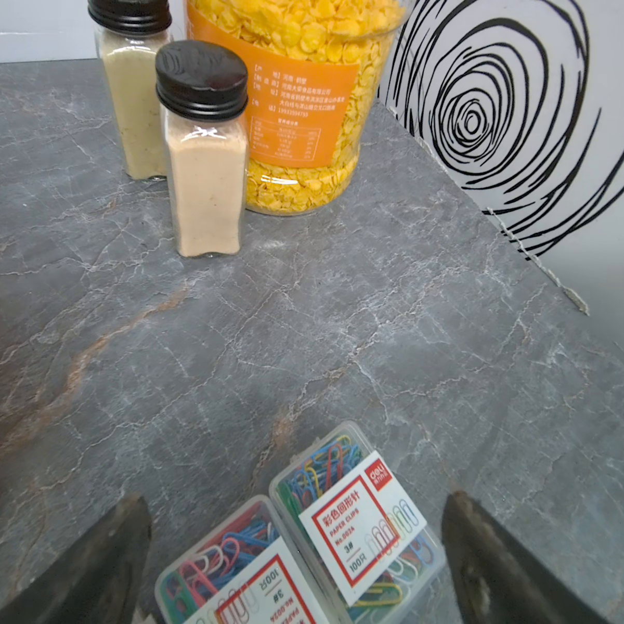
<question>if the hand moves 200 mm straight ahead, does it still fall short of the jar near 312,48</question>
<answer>no</answer>
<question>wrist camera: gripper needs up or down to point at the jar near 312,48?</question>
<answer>up</answer>
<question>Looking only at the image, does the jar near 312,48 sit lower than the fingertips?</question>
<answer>no</answer>
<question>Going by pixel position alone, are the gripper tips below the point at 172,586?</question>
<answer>no</answer>
